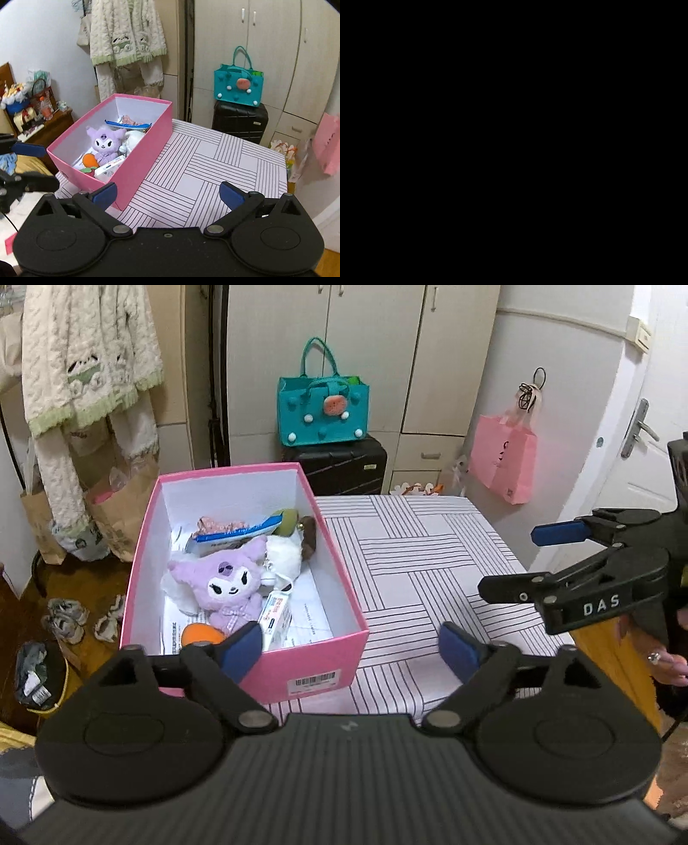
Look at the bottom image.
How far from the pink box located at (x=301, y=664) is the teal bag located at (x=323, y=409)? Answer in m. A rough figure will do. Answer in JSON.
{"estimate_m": 0.89}
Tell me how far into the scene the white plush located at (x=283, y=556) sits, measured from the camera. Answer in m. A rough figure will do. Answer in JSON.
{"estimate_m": 0.36}
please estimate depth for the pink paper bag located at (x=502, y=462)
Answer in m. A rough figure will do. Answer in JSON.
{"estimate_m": 1.05}
